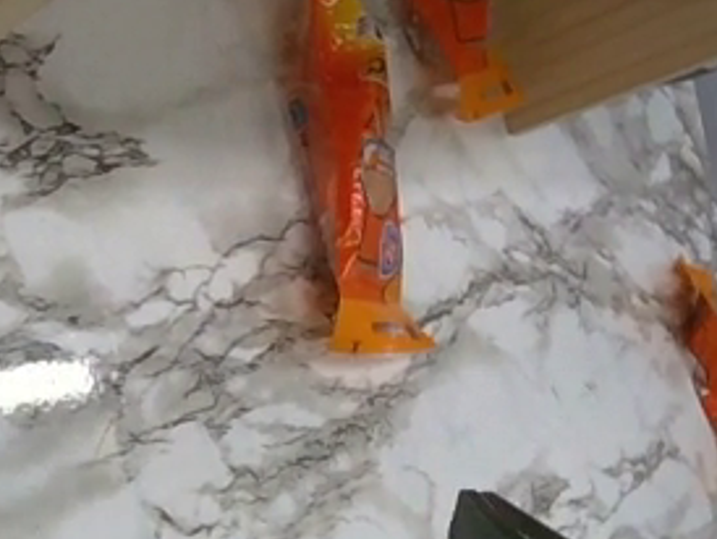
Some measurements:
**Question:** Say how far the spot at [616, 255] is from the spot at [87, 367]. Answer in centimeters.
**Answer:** about 41.6 centimeters

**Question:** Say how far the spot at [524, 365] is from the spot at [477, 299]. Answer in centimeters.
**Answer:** about 4.9 centimeters

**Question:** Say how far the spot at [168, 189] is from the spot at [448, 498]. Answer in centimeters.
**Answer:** about 20.4 centimeters

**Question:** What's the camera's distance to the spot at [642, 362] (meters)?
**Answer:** about 0.673 meters

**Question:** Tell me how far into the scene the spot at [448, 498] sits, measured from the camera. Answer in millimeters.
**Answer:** about 489 millimeters

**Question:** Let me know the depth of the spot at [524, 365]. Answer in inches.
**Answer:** about 22.3 inches

